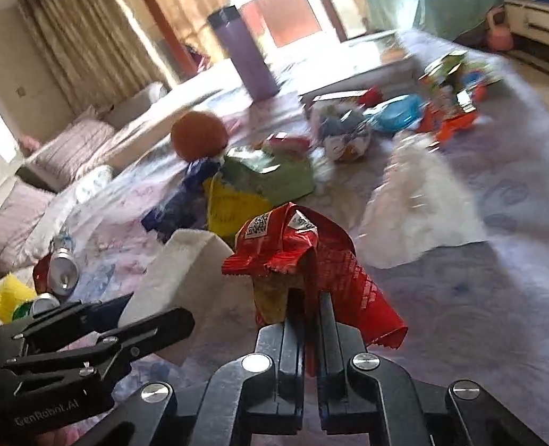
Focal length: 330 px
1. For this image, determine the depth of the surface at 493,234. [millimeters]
roughly 158 mm
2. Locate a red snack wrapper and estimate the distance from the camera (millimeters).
297,248, 121 mm
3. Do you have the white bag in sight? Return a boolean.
true
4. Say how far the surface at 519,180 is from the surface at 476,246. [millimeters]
roughly 62 mm
